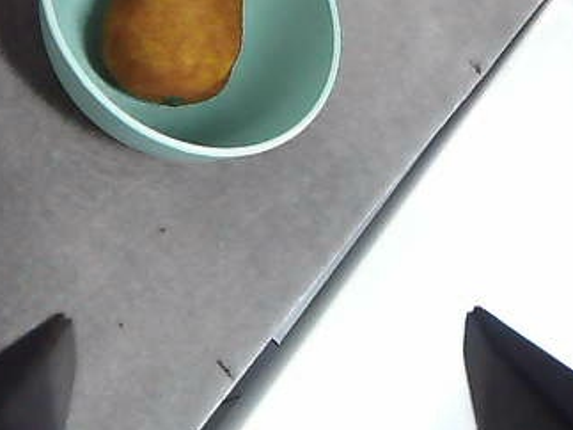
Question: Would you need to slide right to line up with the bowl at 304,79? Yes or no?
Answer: yes

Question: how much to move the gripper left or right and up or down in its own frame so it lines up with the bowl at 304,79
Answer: right by 1.2 cm, down by 2.0 cm

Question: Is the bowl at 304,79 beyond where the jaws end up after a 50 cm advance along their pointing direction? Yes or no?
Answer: no

